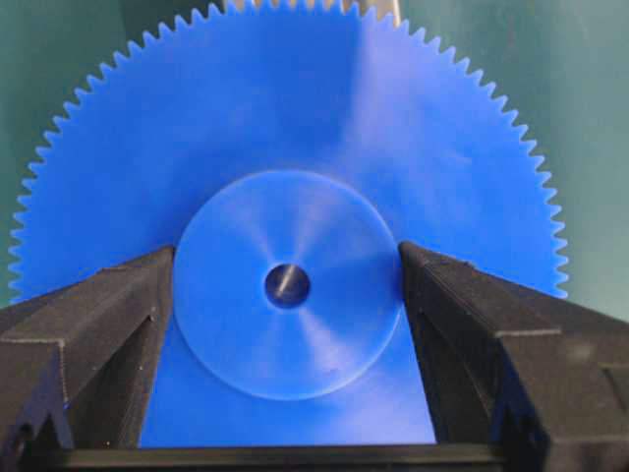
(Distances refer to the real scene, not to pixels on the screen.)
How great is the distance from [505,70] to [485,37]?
1.6cm

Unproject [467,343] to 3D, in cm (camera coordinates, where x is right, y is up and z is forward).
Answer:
(2.9, -2.0, 11.0)

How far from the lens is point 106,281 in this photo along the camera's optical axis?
0.435 feet

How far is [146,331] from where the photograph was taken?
144mm

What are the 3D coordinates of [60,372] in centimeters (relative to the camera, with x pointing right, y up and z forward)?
(-4.0, -2.3, 10.2)

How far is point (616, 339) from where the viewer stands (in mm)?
93

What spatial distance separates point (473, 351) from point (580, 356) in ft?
0.065

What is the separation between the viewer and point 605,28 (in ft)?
0.793

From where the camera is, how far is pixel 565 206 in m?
0.262

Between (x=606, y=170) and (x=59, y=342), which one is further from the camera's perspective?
(x=606, y=170)

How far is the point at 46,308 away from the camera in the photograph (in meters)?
0.115

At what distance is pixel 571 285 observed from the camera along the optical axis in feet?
0.885

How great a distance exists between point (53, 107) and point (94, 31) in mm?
36

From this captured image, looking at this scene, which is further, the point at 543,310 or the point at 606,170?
the point at 606,170

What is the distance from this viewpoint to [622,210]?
0.260 m

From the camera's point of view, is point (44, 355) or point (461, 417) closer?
point (44, 355)
